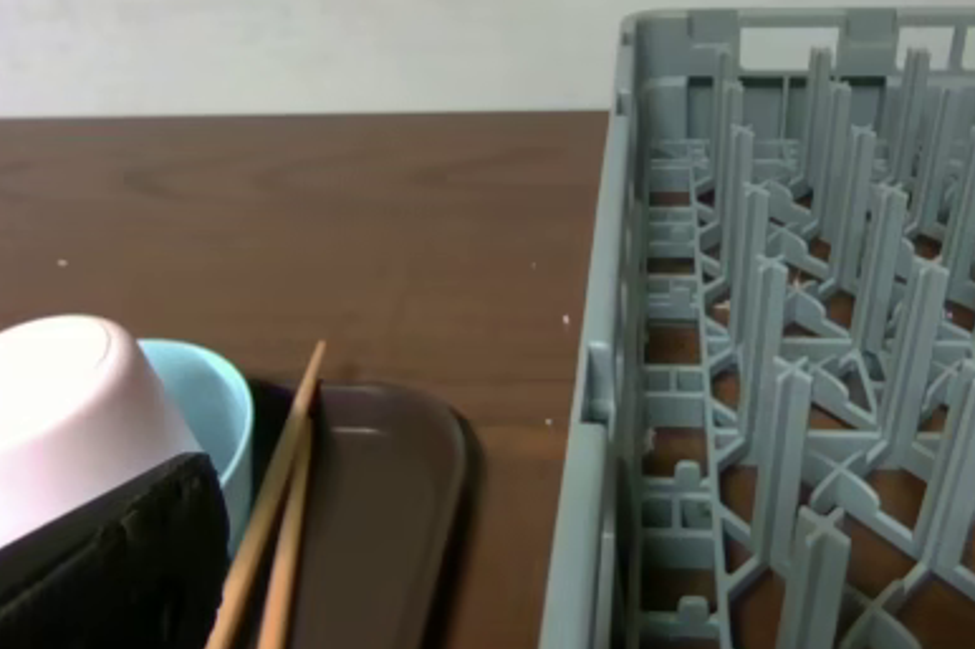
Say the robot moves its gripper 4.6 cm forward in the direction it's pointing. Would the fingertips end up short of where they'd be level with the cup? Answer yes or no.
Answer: yes
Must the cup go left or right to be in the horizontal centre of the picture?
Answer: right
